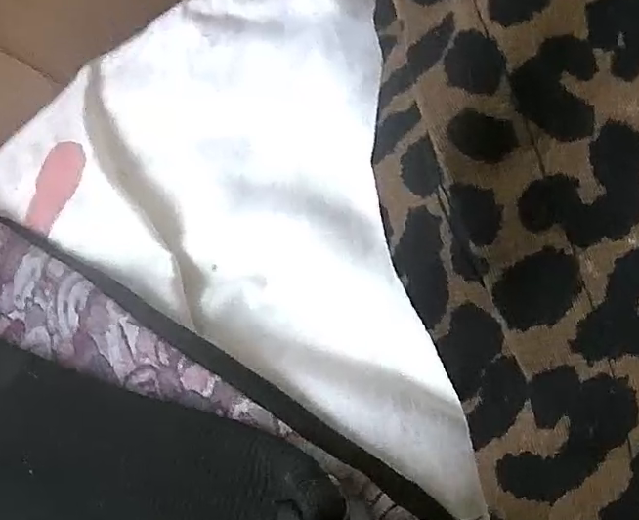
For this image, is the camera closer to the spot at pixel (366, 181) or not, when compared with the spot at pixel (577, 236)? Answer yes or no. no
For this image, is the camera closer to the spot at pixel (270, 414) or not, when compared with the spot at pixel (447, 300)? Answer yes or no. no
For this image, is the camera closer to the spot at pixel (338, 281) or not, when compared with the spot at pixel (580, 383)? Answer yes or no. no
How far apart, point to point, are the spot at pixel (580, 383) and the spot at pixel (270, 414)? Measure in cm. Number only. 8.9
Along the viewing direction, how far away is the spot at pixel (359, 289)? Measure in cm. Number only. 22.1
What is the Euclidean distance between the spot at pixel (577, 236) and the spot at pixel (447, 300)? Measure in cm. Number only. 3.3
